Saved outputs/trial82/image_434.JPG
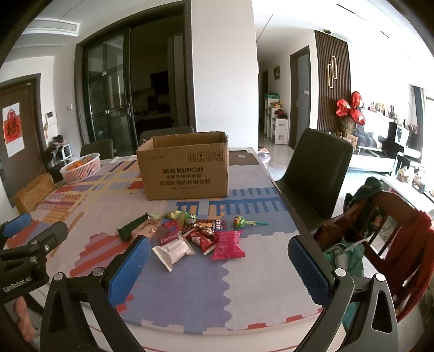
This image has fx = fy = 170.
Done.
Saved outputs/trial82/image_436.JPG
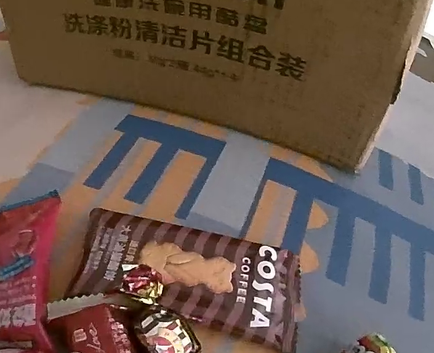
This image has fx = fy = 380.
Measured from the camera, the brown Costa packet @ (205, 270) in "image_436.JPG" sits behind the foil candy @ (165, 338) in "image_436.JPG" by 3.2 cm.
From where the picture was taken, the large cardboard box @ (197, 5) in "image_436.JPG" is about 17.0 cm away.
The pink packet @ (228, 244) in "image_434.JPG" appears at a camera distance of 27.2 cm.
